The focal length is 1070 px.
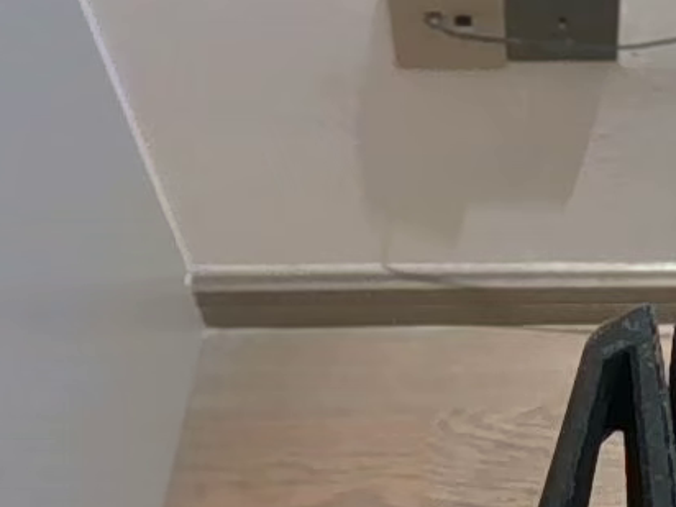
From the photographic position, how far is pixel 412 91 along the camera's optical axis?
2.877 feet

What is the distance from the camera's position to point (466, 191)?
95.1cm

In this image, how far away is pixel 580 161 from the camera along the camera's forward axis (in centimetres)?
90.5

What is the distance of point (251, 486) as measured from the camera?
974 mm

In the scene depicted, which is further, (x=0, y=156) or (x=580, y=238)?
(x=580, y=238)

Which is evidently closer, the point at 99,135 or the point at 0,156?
the point at 0,156

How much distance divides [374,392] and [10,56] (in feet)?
1.447

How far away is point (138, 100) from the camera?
0.927m

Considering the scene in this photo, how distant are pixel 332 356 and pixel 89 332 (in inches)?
10.97

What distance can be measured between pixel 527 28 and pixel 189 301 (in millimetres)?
429

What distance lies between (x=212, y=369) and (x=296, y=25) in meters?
0.374

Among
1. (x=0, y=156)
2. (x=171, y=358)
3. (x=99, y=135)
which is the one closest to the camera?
(x=0, y=156)

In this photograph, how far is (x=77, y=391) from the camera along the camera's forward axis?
0.828 m

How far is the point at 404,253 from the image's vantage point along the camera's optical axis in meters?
1.019

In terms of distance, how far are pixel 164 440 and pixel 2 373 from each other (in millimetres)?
285

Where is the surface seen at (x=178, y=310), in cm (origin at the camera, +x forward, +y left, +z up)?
(102.9, 14.0, -5.5)

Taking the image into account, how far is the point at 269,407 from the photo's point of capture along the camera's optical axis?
3.389 ft

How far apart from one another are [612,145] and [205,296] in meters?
0.427

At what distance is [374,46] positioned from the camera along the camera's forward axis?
85.1 cm

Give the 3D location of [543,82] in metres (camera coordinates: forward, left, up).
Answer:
(0.851, -0.164, 0.135)

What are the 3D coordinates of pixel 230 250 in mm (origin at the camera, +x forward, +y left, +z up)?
(1045, 94, 0)

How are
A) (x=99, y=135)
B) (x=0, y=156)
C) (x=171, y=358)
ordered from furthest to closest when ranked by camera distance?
(x=171, y=358) → (x=99, y=135) → (x=0, y=156)
